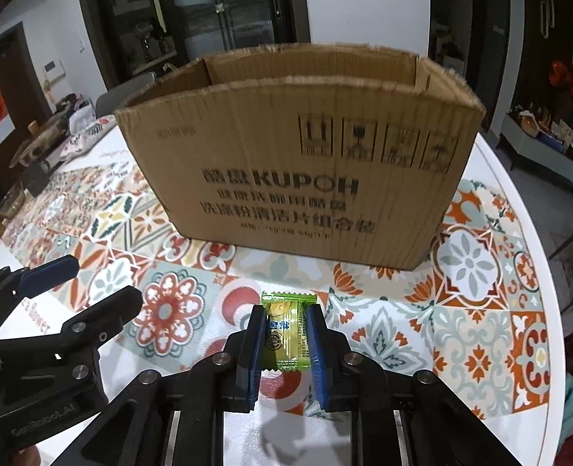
estimated depth of the green snack packet near (288, 332) ... 112 mm
farthest of the surface at (373, 141) and the patterned table near (470, 330) ... the patterned table near (470, 330)
depth of the surface at (241, 319) ... 186 mm
camera depth of the surface at (91, 166) ... 444 mm
